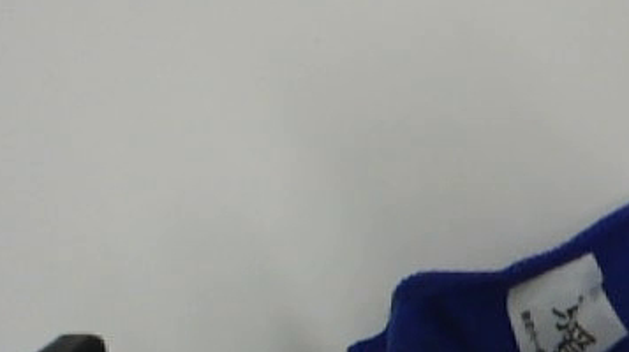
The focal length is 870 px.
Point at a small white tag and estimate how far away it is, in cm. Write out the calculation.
Location: (564, 319)
Edges: (520, 350), (613, 310)
Size in the image = √((613 − 520)² + (350 − 310)²) = 101 px
Physical size ≈ 2.4 cm
Distance from the camera = focal length × physical size ÷ size in the image = 870 × 2.4 ÷ 101 = 20.7 cm
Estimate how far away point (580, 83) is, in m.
0.252
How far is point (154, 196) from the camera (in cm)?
26.4
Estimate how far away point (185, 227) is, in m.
0.255
